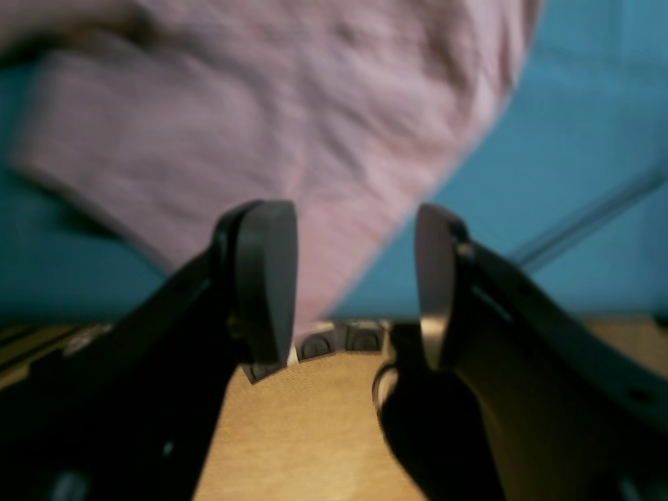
The image puts point (x=92, y=57) at a depth of 7.3 inches.
Seen from the camera, of point (x=377, y=200) and point (x=111, y=171) the further one is point (x=377, y=200).
Judging by eye, point (x=124, y=215) is 7.1 inches from the camera.
The camera sees point (x=105, y=190) at a depth of 7.1 inches.
Point (x=297, y=123) is at a depth of 8.0 inches.
The camera is separated from point (x=328, y=474) by 39.9 inches.
The distance separating point (x=328, y=474) and point (x=92, y=57) is roughly 42.5 inches.
As the crow flies, point (x=124, y=215) to point (x=111, y=171) is 0.8 inches.
